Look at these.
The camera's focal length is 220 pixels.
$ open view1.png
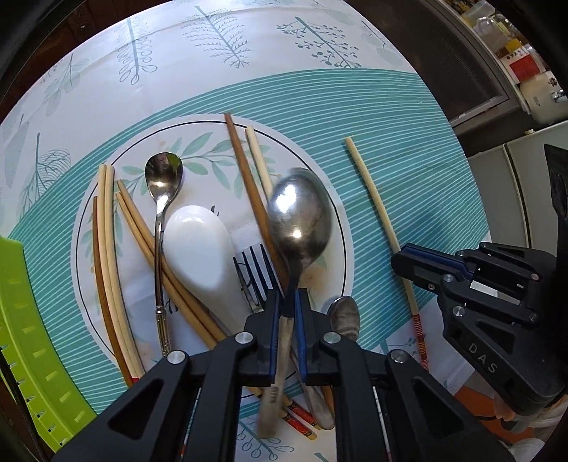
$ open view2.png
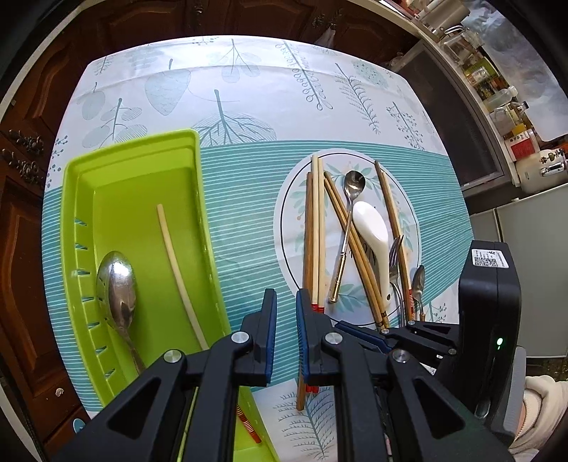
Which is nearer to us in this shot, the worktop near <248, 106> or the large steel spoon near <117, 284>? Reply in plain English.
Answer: The large steel spoon is closer to the camera.
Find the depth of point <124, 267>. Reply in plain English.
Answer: Close to 14.1 cm.
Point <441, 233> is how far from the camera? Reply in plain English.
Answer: Around 28.3 cm.
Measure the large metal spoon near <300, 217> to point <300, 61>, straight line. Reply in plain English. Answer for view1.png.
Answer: Straight line: 15.4 cm.
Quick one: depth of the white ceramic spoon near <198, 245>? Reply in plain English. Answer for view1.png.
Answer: Maybe 11.1 cm.
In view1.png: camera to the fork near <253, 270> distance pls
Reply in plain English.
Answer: It's roughly 13.2 cm from the lens.
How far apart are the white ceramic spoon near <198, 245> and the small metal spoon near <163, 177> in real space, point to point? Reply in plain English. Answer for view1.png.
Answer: The distance is about 5.1 cm.
